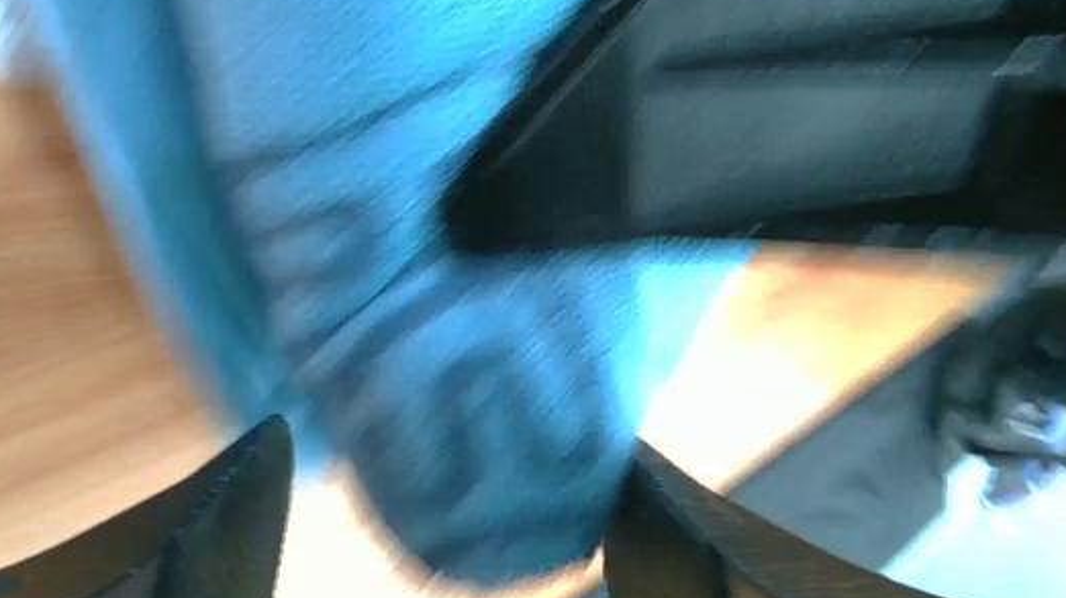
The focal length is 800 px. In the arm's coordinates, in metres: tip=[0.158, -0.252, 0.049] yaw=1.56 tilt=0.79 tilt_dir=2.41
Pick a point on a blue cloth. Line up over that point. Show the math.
Blue cloth: at (315, 103)
Spot straight below the gripper: (442, 443)
Gap right in the image ≈ -0.031 m
Gap up in the image ≈ 0.062 m
Image right, in the arm's axes = (cos(yaw), sin(yaw)) = (cos(1.56), sin(1.56)) = (0.011, 1.000)
Image up, in the arm's axes = (-sin(yaw), cos(yaw)) = (-1.000, 0.011)
Move = gap right × image right + gap up × image up = -0.031 × (0.011, 1.000) + 0.062 × (-1.000, 0.011) = (-0.062, -0.030) m
Goal = tip + move = (0.158, -0.252) + (-0.062, -0.030) = (0.096, -0.282) m
Distance to move = √((-0.062)² + (-0.030)²) = 0.069 m
Lined up to begin with (within 0.02 m)? 0.069 ≥ 0.02, so no
